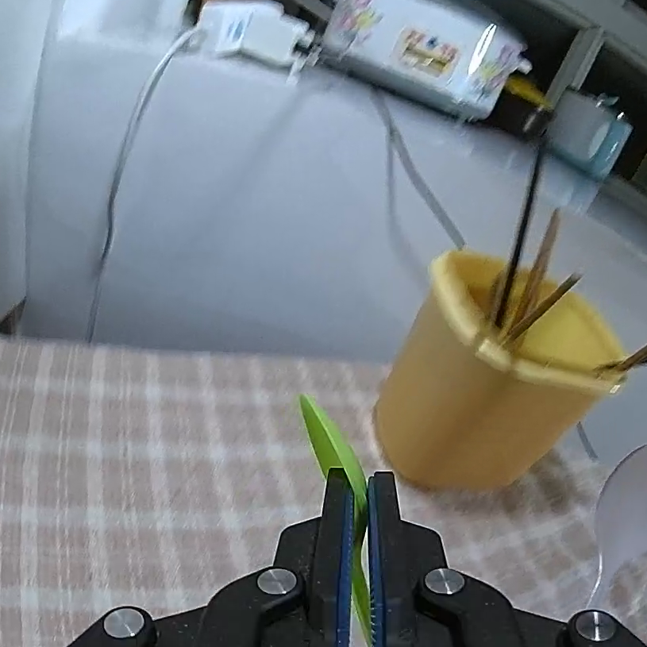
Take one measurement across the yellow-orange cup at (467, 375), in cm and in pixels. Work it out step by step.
Physical span ≈ 13.0 cm
Opposite edges: (401, 349), (579, 420)
Span in the image = √((579 − 401)² + (420 − 349)²) = 192 px
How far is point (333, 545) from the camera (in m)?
0.09
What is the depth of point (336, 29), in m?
0.52
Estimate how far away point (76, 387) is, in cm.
28.4
